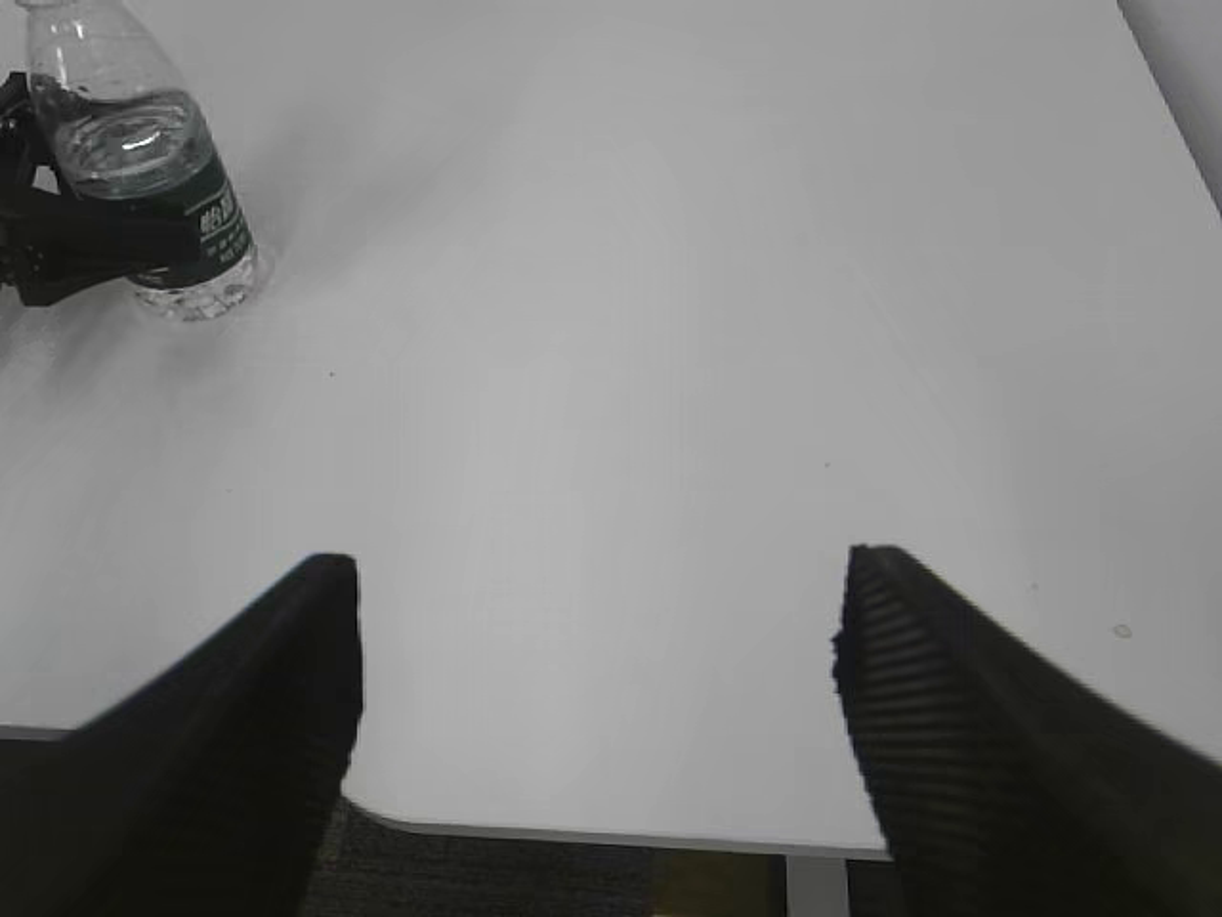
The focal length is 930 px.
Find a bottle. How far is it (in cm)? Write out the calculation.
Location: (117, 113)
Edge pixels: (69, 180), (203, 119)
Apparent span = √((203 − 69)² + (180 − 119)²) = 147 px
Physical span ≈ 5.8 cm
Distance = focal length × physical span ÷ apparent span = 930 × 5.8 ÷ 147 = 36.7 cm
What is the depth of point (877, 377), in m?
0.438
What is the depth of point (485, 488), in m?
0.399
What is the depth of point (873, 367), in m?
0.441
